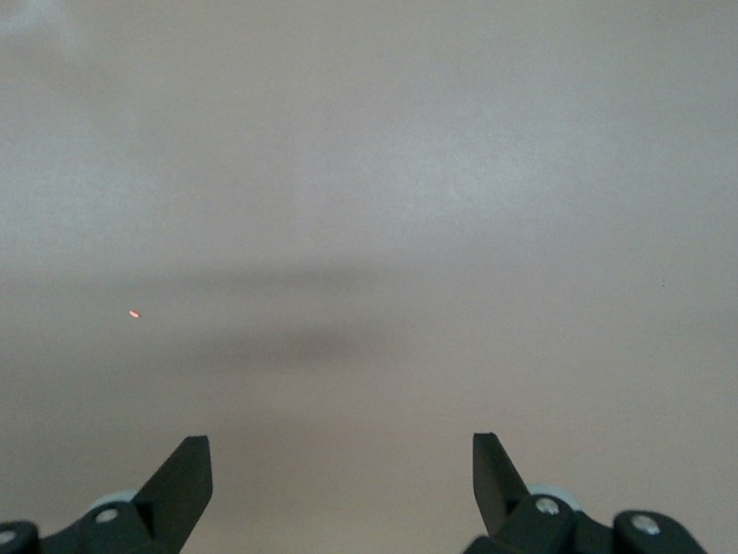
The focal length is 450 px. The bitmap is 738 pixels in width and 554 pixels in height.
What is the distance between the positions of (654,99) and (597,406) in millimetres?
397

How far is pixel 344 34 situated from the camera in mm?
550

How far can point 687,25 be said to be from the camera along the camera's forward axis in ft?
1.734

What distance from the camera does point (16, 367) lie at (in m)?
0.626

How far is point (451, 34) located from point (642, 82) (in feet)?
0.791

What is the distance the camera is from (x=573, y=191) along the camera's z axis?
56.1cm

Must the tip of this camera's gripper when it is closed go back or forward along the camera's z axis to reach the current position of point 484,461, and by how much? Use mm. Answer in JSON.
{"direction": "back", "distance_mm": 29}

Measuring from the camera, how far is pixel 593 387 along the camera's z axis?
59.2 cm

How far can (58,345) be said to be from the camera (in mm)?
620

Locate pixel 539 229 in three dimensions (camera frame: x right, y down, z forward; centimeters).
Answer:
(21.3, -6.3, 56.9)

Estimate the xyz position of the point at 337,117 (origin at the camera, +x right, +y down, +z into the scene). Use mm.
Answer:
(-44, -204, 563)

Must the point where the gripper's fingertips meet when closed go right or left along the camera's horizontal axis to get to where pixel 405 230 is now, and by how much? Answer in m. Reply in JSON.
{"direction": "right", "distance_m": 0.054}

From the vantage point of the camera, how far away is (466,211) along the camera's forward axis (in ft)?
1.872

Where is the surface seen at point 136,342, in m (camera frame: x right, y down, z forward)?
(-0.326, 0.088, 0.614)

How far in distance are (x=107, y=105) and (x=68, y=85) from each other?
0.056 metres

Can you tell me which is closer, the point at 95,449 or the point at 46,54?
the point at 46,54

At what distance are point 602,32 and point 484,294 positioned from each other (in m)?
0.348

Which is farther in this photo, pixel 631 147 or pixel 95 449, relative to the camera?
pixel 95 449

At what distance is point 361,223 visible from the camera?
0.579 m

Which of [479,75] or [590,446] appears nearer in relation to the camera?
[479,75]

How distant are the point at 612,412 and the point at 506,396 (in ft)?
0.472

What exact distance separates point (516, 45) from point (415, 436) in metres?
0.520

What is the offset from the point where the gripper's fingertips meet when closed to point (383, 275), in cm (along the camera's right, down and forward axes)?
(2.6, -6.4, 42.2)

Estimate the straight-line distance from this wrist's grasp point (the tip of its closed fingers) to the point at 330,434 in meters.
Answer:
0.483

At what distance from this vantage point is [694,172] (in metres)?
0.550
